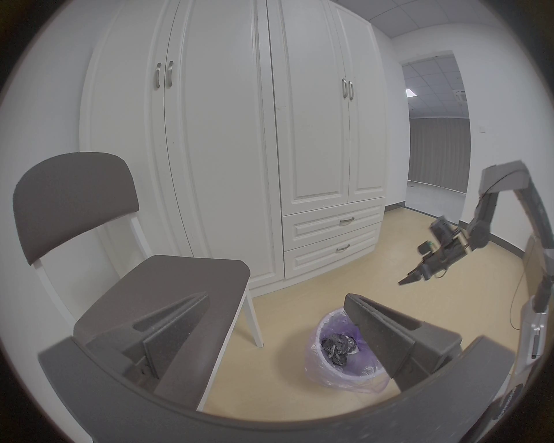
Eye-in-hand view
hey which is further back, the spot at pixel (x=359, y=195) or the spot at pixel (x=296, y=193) spot at pixel (x=359, y=195)
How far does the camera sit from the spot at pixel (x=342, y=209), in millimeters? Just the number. 772
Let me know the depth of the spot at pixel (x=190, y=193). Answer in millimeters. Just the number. 489
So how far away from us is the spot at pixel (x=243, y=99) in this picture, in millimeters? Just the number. 440
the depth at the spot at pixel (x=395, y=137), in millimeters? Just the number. 1481
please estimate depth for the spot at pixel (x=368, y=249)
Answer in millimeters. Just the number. 1018
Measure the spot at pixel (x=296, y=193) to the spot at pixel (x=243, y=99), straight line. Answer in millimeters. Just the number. 428
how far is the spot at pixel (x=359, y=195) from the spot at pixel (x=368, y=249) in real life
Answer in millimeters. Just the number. 483
